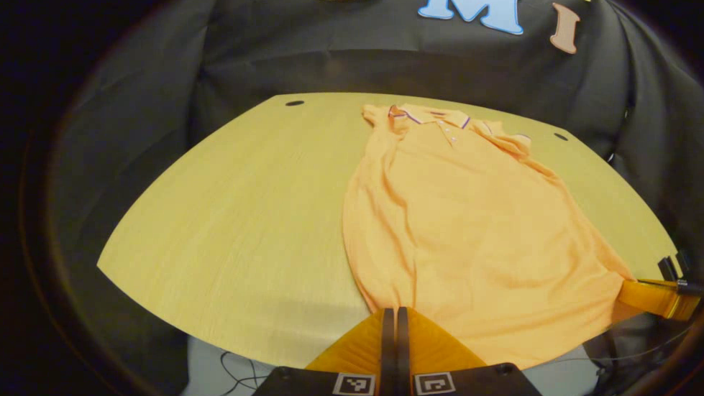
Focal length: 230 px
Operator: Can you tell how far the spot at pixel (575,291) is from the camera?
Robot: 13.2 cm
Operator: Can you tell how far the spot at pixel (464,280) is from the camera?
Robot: 17.4 cm
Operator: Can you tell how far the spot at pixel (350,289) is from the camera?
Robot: 17.9 cm
